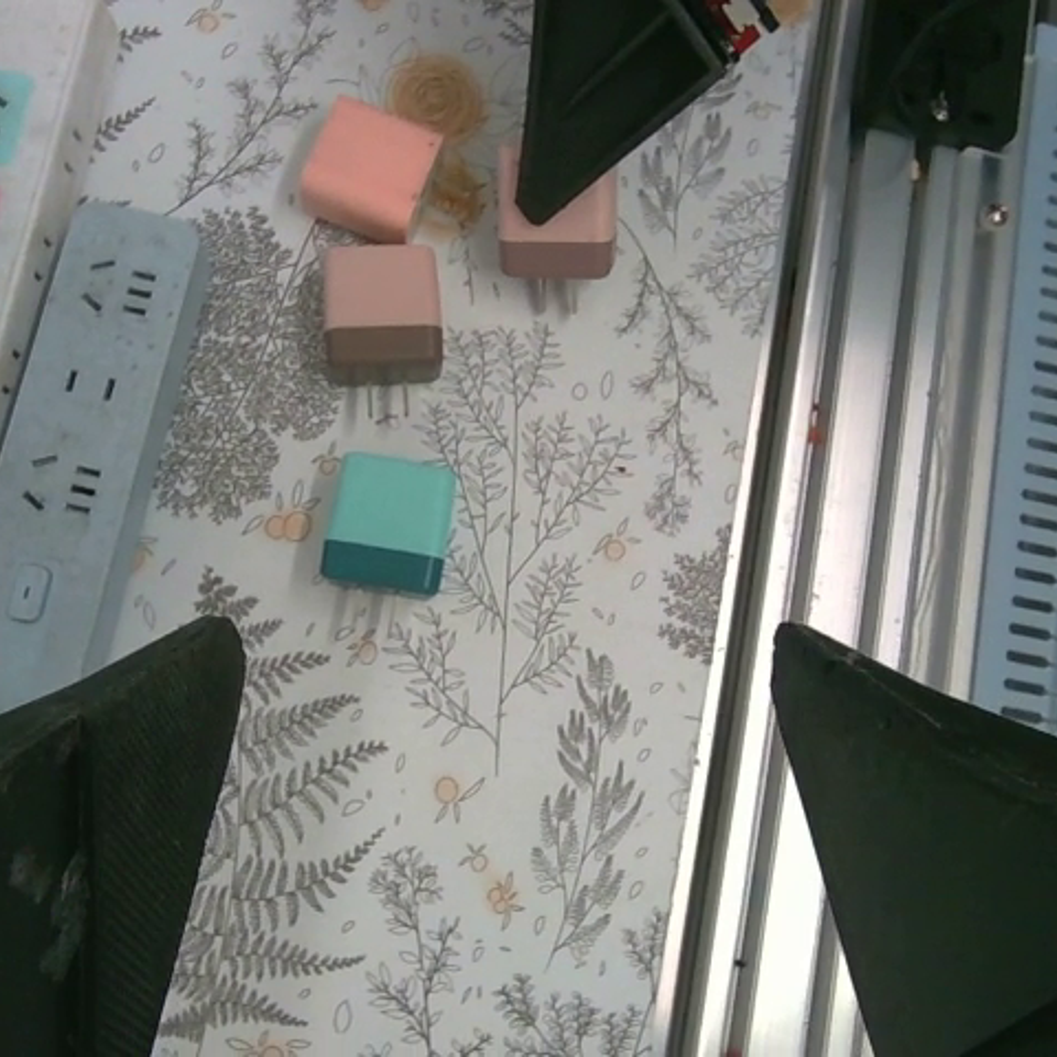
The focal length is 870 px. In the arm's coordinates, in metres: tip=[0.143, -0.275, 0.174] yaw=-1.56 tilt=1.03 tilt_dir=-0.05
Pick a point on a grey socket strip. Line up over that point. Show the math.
Grey socket strip: pixel (64, 441)
Spot straight below the gripper: (461, 652)
Gap right in the image: about -0.133 m
Gap up in the image: about 0.066 m
Image right, in the arm's axes = (cos(yaw), sin(yaw)) = (cos(-1.56), sin(-1.56)) = (0.011, -1.000)
Image up, in the arm's axes = (-sin(yaw), cos(yaw)) = (1.000, 0.011)
Move = gap right * image right + gap up * image up = -0.133 * (0.011, -1.000) + 0.066 * (1.000, 0.011) = (0.065, 0.134) m
New position = tip + move = (0.143, -0.275) + (0.065, 0.134) = (0.208, -0.141) m
Distance to move = sqrt(0.065^2 + 0.134^2) = 0.149 m
Lined up already (within 0.02 m)? 0.149 >= 0.02, so no
